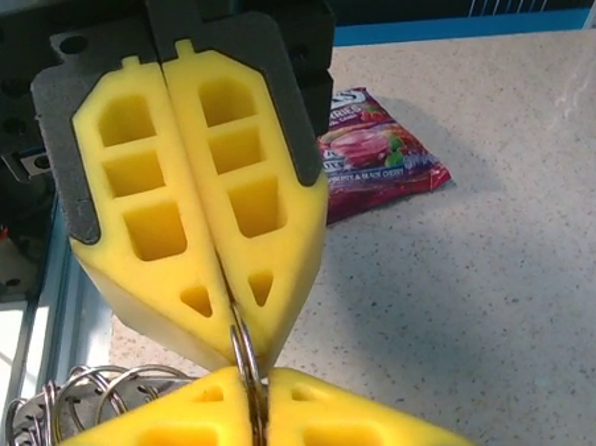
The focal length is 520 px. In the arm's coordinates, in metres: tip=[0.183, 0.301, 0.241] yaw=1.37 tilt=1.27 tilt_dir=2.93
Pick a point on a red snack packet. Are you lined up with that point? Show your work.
Red snack packet: pixel (378, 164)
Going straight down, the gripper lands: below the picture
Error right in the picture ≈ 0.108 m
Error up in the picture ≈ 0.306 m
Picture right, in the arm's axes = (cos(yaw), sin(yaw)) = (cos(1.37), sin(1.37)) = (0.199, 0.980)
Picture up, in the arm's axes = (-sin(yaw), cos(yaw)) = (-0.980, 0.199)
Move = error right × picture right + error up × picture up = 0.108 × (0.199, 0.980) + 0.306 × (-0.980, 0.199) = (-0.278, 0.167) m
Goal = tip + move = (0.183, 0.301) + (-0.278, 0.167) = (-0.095, 0.468) m
Length of the move = √((-0.278)² + 0.167²) = 0.324 m
Lined up (within 0.02 m)? 0.324 ≥ 0.02, so no
